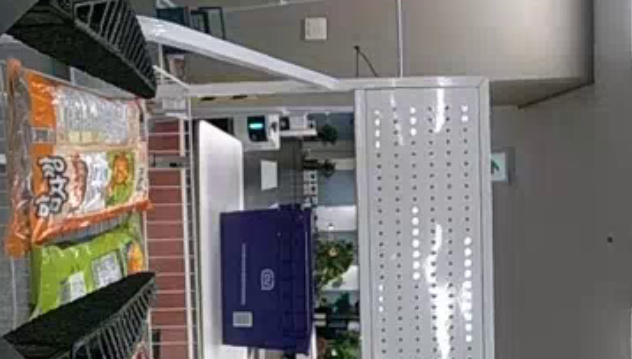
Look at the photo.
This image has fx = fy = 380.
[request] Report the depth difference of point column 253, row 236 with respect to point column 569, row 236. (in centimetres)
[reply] -95 cm
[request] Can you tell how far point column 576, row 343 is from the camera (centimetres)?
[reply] 229 cm
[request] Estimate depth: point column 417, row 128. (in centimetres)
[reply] 57 cm
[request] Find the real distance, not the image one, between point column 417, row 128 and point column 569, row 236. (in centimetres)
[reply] 231 cm
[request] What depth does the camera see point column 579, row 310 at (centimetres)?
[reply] 226 cm
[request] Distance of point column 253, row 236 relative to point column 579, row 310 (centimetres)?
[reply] 205 cm
